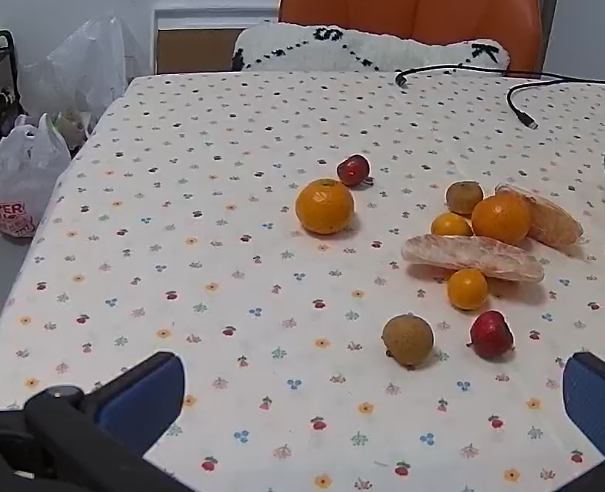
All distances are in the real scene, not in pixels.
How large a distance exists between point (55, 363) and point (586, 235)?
1.263 feet

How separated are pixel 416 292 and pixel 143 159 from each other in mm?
266

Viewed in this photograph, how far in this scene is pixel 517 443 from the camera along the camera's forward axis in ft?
0.863

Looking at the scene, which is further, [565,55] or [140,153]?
[565,55]

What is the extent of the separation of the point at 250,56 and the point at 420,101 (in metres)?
0.452

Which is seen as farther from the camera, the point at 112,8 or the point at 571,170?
the point at 112,8

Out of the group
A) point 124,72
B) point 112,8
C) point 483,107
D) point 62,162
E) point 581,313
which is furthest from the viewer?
point 112,8

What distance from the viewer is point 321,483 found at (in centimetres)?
24.8

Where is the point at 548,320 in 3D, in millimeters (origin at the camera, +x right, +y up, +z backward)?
(152, -48, -334)

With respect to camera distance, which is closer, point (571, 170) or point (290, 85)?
point (571, 170)

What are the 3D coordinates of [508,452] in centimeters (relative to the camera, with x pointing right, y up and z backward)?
(9.9, -10.3, -25.9)

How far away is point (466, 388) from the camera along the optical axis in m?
0.294

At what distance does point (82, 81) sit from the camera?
1.586 metres

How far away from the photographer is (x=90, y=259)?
0.374 m

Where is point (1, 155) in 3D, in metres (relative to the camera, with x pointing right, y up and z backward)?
(-0.855, 0.241, -1.451)

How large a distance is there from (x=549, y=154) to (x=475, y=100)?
137mm

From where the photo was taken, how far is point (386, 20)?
3.379 ft

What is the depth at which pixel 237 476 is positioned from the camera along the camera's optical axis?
9.82 inches

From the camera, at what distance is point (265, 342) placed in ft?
1.051

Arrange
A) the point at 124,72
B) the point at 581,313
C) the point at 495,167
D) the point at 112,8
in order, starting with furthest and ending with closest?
the point at 112,8 > the point at 124,72 > the point at 495,167 > the point at 581,313

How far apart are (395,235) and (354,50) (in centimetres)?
63.4

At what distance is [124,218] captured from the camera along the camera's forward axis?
0.413m

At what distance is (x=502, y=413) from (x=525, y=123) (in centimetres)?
39.3
